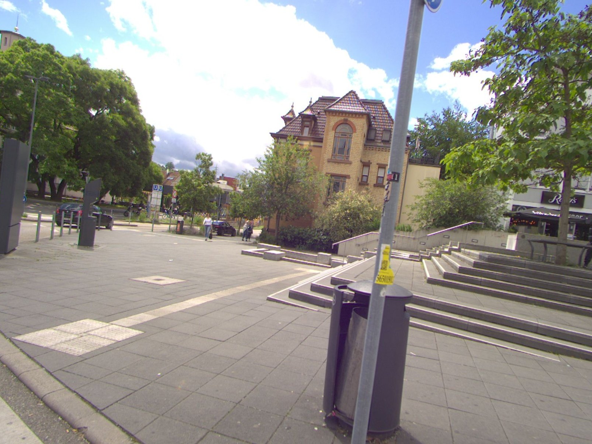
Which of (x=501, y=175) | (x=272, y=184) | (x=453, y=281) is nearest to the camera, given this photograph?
(x=453, y=281)

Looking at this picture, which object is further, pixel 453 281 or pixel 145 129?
pixel 145 129

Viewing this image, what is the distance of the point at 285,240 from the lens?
88.1 feet

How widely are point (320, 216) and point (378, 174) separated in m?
5.85

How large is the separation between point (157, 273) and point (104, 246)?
570 cm

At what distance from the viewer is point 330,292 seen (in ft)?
22.2

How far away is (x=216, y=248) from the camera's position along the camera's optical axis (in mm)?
18594

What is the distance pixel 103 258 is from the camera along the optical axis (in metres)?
9.95

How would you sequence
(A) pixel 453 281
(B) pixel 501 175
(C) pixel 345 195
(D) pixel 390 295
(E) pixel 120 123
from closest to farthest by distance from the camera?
1. (D) pixel 390 295
2. (A) pixel 453 281
3. (B) pixel 501 175
4. (C) pixel 345 195
5. (E) pixel 120 123

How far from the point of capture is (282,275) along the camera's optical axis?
35.7 ft

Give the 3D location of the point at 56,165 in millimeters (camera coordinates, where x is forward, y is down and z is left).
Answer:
(37196, -5379, 24010)

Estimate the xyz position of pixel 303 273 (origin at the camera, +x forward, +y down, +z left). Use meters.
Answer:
(11.84, 1.63, -0.24)

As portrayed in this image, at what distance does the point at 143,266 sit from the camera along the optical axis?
9.30 meters

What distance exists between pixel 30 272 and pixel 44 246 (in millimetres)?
4632

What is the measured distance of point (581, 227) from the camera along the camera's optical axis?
26123 millimetres

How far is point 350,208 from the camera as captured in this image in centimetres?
2463

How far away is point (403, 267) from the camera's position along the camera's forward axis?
36.5 feet

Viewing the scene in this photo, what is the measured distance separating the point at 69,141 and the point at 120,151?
225 inches

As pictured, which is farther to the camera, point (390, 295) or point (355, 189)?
point (355, 189)

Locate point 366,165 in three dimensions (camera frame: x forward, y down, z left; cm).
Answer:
(2963, -438, -568)

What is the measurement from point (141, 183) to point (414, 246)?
123 feet

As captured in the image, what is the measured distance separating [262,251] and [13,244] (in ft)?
32.5
